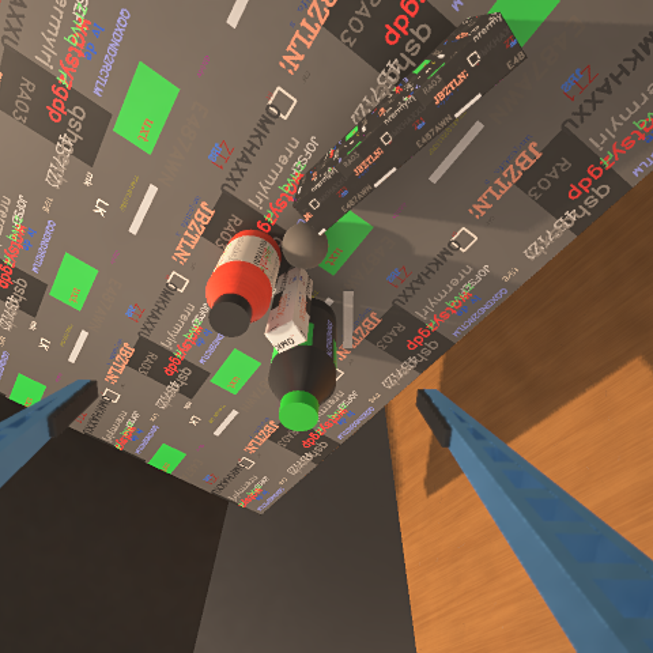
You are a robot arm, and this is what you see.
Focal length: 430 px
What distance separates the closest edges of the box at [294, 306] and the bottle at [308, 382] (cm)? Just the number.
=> 0.9
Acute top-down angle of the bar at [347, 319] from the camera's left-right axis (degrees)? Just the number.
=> 89
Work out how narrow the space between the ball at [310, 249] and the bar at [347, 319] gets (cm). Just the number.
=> 4.5
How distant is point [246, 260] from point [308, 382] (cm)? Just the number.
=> 10.6
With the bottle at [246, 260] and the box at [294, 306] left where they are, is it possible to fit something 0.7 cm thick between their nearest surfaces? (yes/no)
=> No.
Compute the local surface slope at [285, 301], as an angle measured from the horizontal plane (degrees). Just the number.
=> 90
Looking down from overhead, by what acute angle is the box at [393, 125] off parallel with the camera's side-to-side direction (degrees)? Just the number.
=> 42
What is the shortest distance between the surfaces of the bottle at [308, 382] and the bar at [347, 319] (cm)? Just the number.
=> 0.7
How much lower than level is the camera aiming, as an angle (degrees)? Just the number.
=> 57
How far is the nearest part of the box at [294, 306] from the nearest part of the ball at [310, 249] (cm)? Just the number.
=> 0.7
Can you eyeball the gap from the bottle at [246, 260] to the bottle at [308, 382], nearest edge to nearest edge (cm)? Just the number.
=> 3.3
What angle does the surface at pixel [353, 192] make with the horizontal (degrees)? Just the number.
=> 0
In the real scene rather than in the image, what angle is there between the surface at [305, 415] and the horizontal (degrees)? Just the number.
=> 0
